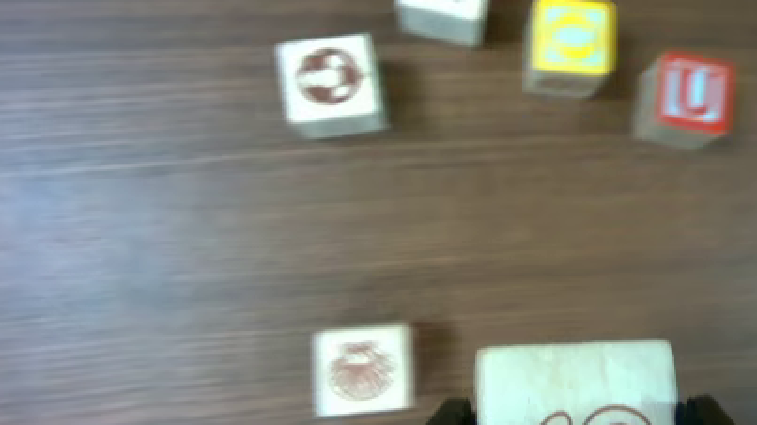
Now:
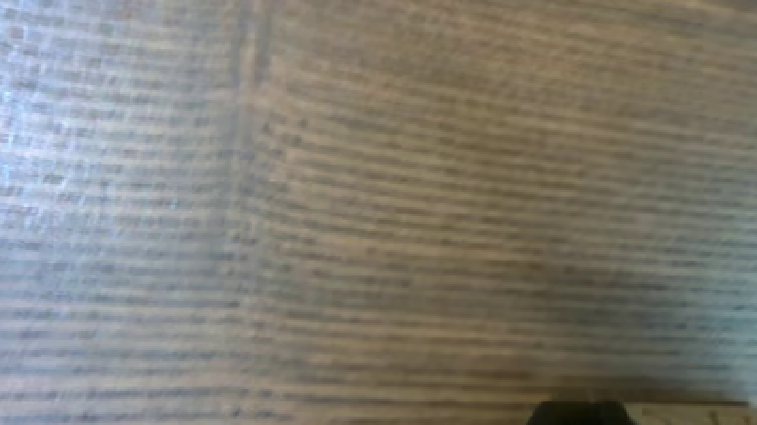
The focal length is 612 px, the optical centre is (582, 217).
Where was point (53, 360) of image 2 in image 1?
[74, 338]
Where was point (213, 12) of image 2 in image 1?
[117, 202]
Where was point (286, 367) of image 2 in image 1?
[161, 331]
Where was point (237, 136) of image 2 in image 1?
[131, 245]
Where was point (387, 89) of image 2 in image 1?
[188, 216]
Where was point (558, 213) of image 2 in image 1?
[270, 252]
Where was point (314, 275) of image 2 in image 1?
[168, 293]
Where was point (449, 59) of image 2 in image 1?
[212, 199]
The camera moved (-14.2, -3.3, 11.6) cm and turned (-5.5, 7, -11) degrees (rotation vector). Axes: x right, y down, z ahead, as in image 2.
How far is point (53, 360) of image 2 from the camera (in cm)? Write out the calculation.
In image 1: (74, 338)
Lens distortion: too large to triangulate
Depth by eye ~ 8.0 cm
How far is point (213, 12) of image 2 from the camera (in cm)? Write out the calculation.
In image 1: (117, 202)
Lens distortion: small
Corrected for the turn = (117, 202) rotated by (5.5, -7, 11) degrees = (-2, 30)
Parallax in x = -2 - 213 = -215 px
Pixels from centre = -2 - 582 = -584 px
Depth = (focal length * move right - pixels from centre * move ahead) / parallax = (612 * (-14.2) - (-584) * 11.6) / (-215) = (-8690.4 - (-6774.4)) / (-215) = -1916 / (-215) = 8.9 cm
